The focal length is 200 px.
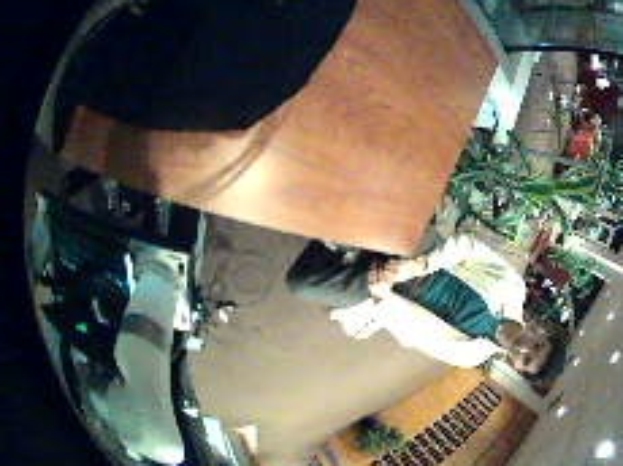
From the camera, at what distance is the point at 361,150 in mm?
321

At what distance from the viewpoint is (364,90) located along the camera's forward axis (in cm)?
27.5

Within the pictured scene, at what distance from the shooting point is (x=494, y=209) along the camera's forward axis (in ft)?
2.219

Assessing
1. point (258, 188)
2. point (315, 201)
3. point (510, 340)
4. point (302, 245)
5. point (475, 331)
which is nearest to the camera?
point (258, 188)

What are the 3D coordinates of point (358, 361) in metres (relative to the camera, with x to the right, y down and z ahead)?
(0.425, 1.450, 2.051)

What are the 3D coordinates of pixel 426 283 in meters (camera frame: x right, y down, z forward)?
(0.449, 0.215, 0.721)

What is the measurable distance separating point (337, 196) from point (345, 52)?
0.770 ft

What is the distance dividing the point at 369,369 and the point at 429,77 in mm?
2848

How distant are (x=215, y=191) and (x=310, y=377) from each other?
2.212m

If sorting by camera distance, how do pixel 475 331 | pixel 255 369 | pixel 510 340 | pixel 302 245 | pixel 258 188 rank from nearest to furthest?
1. pixel 258 188
2. pixel 510 340
3. pixel 475 331
4. pixel 302 245
5. pixel 255 369

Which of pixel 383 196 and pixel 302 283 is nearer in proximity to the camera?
pixel 383 196

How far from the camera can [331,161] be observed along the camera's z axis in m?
0.319

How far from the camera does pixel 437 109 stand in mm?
310

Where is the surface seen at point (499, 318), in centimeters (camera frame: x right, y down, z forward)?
(67.1, 35.5, 51.3)

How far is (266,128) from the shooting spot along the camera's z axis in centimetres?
27.7

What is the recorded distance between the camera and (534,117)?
1298 millimetres

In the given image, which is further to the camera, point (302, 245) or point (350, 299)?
point (302, 245)

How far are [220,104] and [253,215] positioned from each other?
0.164m

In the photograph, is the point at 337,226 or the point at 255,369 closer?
the point at 337,226

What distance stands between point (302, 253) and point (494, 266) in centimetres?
81.8

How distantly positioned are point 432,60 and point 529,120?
2.845 m

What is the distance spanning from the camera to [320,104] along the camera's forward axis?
10.85 inches

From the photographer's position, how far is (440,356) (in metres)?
0.638
